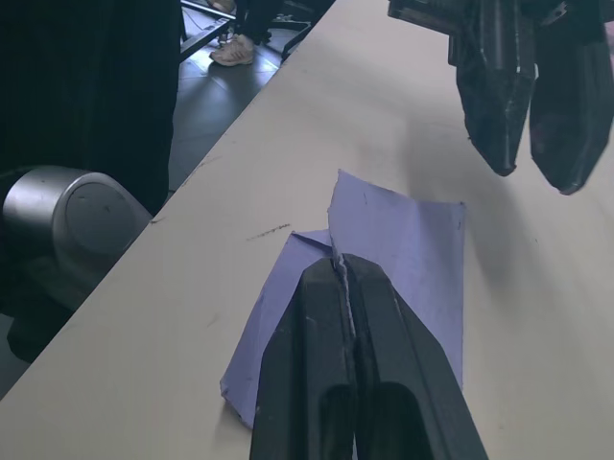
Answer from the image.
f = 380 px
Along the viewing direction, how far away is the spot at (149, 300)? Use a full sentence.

The camera depth at the spot at (149, 300) is 112 millimetres.

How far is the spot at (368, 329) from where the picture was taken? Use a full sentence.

From the lens, the spot at (368, 329) is about 66 millimetres away.

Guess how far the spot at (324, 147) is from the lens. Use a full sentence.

The z-distance from the camera to the spot at (324, 147) is 195 millimetres.

